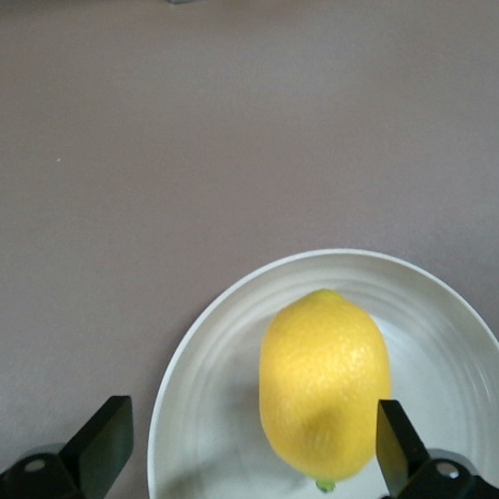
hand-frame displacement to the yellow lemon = Right by 1.1 inches, up by 0.5 inches, forward by 0.2 inches
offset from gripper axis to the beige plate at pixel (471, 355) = Right by 4.6 inches, up by 0.1 inches
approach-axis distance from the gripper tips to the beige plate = 2.8 inches
